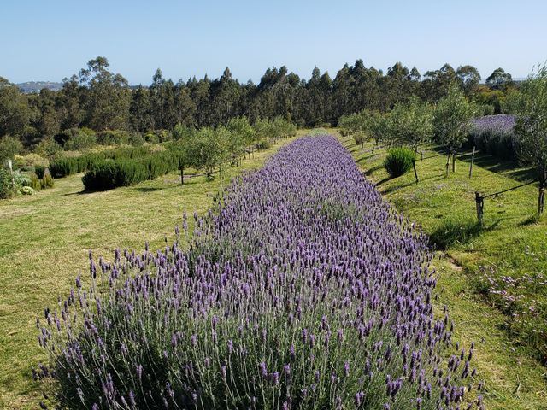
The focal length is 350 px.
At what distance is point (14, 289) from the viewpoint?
5457 mm

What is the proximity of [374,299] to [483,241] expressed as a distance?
478 centimetres

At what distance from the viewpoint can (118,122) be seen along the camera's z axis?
55.5 meters

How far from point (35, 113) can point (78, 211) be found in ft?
177

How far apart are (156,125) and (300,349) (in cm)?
6994

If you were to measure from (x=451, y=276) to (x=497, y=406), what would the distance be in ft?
9.12

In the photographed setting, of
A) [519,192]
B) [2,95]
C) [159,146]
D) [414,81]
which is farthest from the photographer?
[414,81]

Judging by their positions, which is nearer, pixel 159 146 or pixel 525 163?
pixel 525 163

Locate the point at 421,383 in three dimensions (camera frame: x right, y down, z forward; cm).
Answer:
(93, 112, 222)

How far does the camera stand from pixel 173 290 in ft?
11.3

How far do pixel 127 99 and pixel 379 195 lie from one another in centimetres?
6423

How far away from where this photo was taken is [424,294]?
378 cm

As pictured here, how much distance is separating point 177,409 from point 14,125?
5723cm

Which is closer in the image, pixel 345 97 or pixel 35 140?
pixel 35 140

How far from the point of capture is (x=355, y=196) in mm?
6906

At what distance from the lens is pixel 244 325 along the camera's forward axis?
2.78 meters

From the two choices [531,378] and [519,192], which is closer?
[531,378]

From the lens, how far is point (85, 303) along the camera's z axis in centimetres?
303

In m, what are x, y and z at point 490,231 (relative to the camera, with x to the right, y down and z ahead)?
(4.20, 0.52, 6.87)

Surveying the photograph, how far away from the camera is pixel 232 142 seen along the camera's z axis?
55.2ft

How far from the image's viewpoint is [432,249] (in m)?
6.73

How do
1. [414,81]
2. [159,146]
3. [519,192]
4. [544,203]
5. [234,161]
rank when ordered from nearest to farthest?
[544,203]
[519,192]
[234,161]
[159,146]
[414,81]

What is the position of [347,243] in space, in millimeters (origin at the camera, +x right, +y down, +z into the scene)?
(907, 477, 4348)
